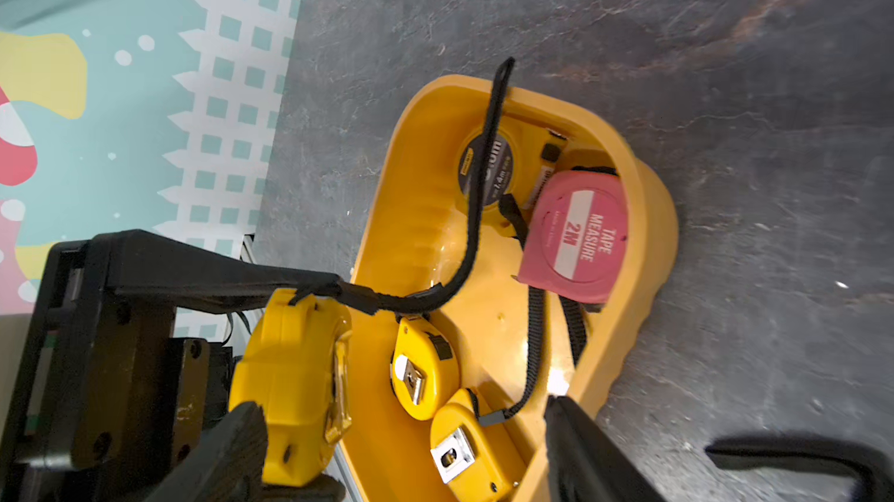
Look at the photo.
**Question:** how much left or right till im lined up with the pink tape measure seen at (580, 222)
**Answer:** 85 mm right

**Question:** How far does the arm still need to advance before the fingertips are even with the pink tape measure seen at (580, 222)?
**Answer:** 105 mm

